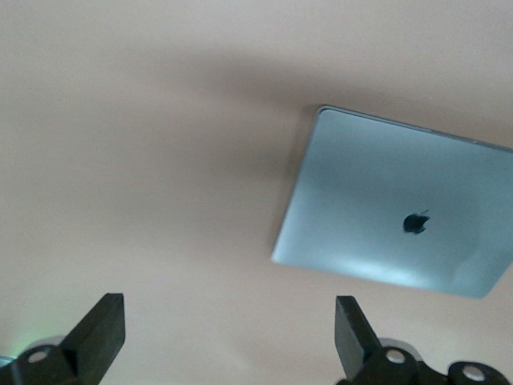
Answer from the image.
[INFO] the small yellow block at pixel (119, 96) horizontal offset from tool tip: not in view
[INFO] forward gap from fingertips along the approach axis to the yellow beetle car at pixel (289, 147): not in the image
